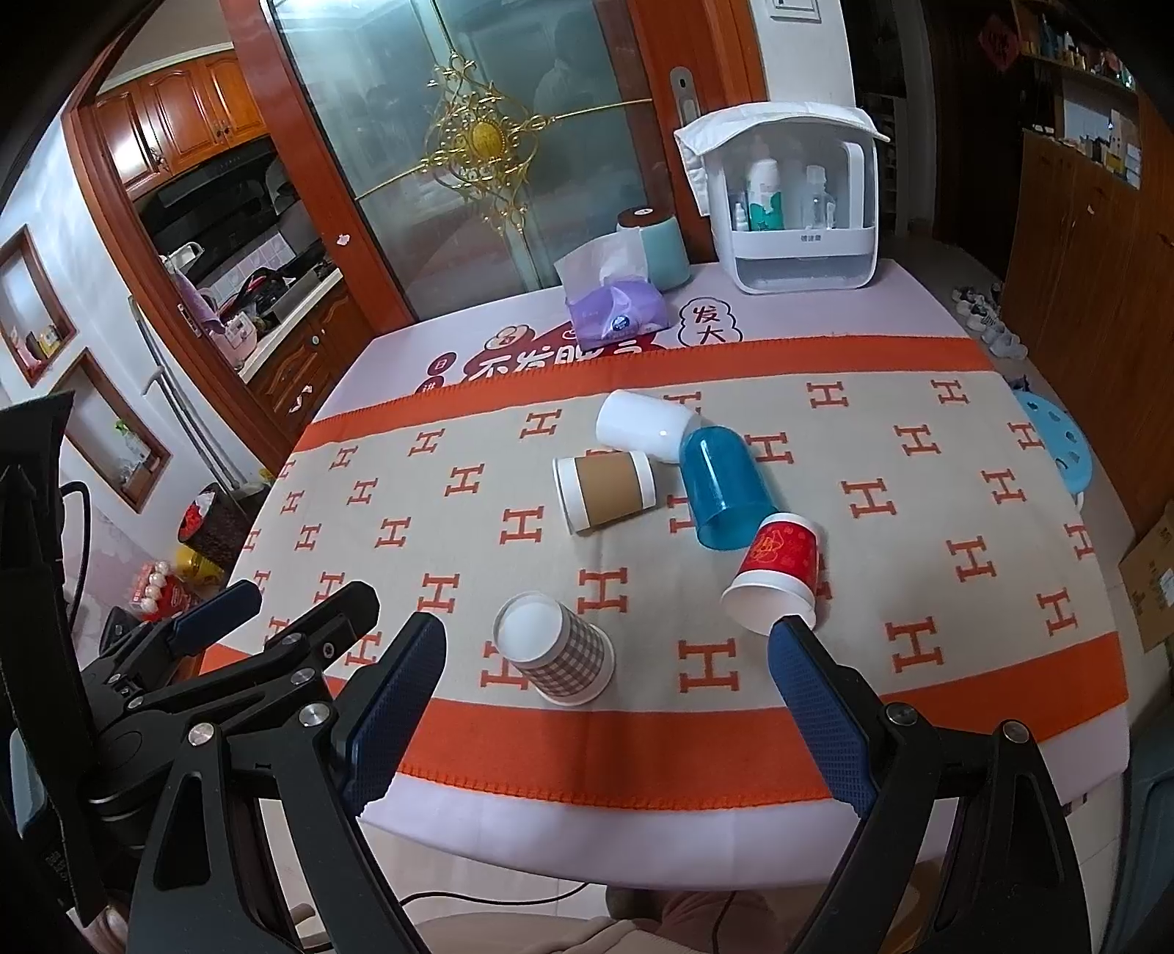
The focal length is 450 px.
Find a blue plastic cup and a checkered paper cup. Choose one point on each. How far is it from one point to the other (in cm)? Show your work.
Blue plastic cup: pixel (723, 489), depth ≈ 37.6 cm
Checkered paper cup: pixel (556, 650), depth ≈ 29.1 cm
Gap across the image ≈ 17.4 cm
Depth gap = 37.6 − 29.1 = 8.5 cm
Distance = √(gap across the image² + depth gap²) = √(17.4² + 8.5²) = 19.4 cm
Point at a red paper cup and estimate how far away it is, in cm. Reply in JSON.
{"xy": [775, 573], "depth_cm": 30.8}
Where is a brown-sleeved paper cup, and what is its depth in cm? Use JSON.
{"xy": [606, 489], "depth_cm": 40.6}
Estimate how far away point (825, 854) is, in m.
0.227
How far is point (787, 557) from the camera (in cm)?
31.8
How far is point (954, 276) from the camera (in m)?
2.101
